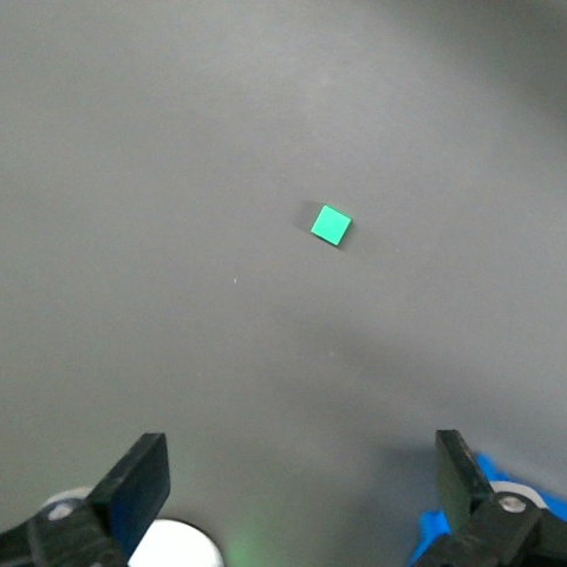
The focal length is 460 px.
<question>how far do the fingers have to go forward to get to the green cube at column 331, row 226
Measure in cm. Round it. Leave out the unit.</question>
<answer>39</answer>
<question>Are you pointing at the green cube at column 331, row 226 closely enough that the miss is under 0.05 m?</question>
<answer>Nope.</answer>
